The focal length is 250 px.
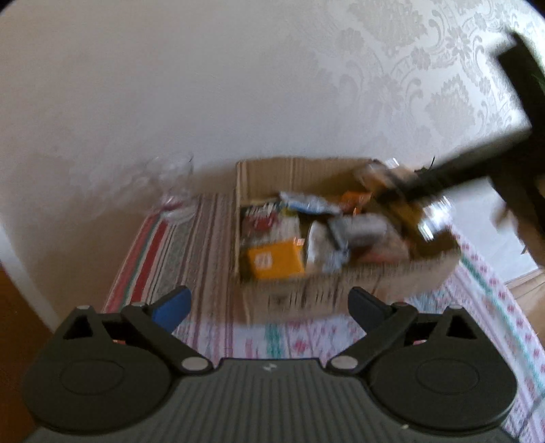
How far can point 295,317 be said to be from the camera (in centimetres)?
24.0

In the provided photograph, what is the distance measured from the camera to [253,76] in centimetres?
34.7

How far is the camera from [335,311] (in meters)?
0.24

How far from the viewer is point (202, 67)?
0.33 m

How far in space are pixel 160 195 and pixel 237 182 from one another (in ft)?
0.46

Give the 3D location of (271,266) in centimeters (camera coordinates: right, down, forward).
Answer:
(0.2, 3.7, 24.4)

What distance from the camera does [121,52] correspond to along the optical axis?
0.950ft

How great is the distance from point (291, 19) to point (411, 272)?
390 mm

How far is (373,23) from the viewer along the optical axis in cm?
29.5

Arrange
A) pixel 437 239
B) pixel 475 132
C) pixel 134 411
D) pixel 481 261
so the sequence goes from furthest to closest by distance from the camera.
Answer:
pixel 475 132 > pixel 481 261 > pixel 437 239 > pixel 134 411

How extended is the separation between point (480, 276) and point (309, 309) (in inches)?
11.07

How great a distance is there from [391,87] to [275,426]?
485mm

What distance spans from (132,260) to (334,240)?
275 millimetres

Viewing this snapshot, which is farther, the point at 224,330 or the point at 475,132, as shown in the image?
the point at 475,132

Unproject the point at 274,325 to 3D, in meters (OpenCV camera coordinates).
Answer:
(0.004, 0.099, 0.246)

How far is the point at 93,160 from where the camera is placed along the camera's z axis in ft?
1.28

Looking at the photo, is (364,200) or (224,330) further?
(364,200)

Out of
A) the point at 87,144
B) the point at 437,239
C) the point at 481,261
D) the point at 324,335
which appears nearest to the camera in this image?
the point at 324,335

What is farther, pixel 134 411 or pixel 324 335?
pixel 324 335

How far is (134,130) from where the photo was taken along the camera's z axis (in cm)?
37.3

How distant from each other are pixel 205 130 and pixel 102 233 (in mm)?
335

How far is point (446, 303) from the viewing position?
0.824ft

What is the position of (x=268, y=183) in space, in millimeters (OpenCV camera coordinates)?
(-2, -75, 421)
